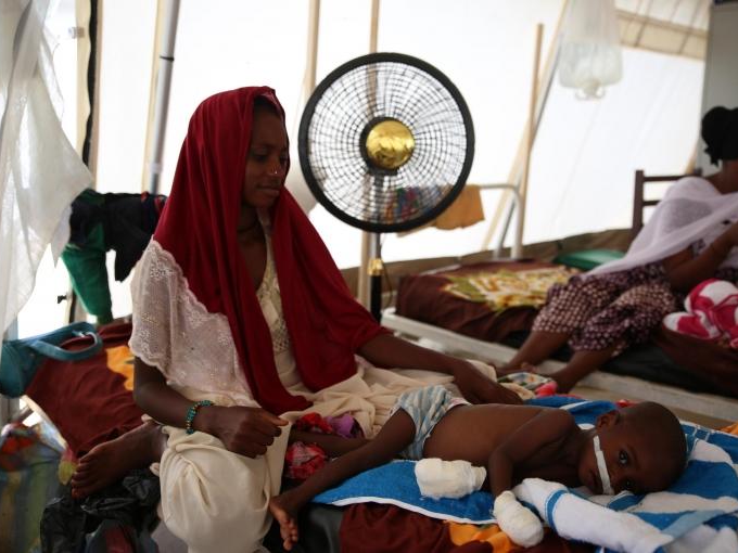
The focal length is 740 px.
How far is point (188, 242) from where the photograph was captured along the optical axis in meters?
1.87

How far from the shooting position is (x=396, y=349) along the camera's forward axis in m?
2.19

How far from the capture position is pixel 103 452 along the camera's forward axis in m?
1.88

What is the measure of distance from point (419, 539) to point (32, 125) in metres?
1.64

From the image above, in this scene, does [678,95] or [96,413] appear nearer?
[96,413]

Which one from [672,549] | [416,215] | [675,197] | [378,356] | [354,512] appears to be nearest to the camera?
[672,549]

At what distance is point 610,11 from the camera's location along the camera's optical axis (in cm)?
492

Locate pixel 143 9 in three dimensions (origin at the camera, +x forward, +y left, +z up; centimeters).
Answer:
(340, 103, 122)

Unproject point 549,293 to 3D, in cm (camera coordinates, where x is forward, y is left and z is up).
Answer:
(353, -86, -8)

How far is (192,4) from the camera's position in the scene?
3606 millimetres

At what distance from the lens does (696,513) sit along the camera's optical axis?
1.41 meters

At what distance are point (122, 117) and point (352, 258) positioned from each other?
1.89 metres

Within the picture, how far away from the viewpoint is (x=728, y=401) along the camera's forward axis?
107 inches

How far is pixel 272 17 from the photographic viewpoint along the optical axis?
393 centimetres

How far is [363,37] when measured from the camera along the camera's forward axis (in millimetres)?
4349

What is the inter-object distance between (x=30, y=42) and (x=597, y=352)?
234cm

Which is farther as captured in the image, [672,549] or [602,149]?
[602,149]

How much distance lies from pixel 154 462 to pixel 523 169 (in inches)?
150

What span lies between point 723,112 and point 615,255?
7.12ft

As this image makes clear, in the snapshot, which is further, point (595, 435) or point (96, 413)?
point (96, 413)

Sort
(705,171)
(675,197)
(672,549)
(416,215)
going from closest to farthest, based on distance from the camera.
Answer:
(672,549), (416,215), (675,197), (705,171)

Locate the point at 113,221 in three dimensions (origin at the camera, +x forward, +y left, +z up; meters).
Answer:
(2.77, 0.95, 0.20)

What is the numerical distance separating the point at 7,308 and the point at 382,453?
1195 millimetres
